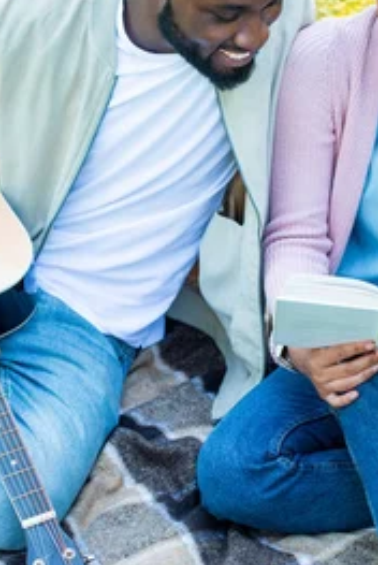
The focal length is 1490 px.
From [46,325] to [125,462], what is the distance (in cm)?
38

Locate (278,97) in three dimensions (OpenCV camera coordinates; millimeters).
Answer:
(196, -406, 3286)

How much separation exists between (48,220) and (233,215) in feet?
1.43

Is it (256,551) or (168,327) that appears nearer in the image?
(256,551)

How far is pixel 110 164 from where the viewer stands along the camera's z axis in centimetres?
347

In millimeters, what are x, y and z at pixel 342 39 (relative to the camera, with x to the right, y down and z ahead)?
(326, -514, 3176)

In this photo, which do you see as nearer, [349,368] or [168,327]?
[349,368]

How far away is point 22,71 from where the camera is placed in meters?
3.37

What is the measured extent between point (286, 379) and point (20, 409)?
0.60 meters

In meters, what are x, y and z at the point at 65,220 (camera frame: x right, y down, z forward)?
(-0.29, -0.15, 3.54)

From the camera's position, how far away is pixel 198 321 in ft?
12.4

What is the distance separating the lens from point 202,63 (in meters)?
3.15

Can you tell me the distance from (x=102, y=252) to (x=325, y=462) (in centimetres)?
75

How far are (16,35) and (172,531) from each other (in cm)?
117

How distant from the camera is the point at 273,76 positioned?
3.31m

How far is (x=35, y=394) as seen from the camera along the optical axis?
336cm

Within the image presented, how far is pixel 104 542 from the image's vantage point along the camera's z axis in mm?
3320

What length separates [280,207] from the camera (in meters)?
3.31

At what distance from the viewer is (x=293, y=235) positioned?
326 centimetres

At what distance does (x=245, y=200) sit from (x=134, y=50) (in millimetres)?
419
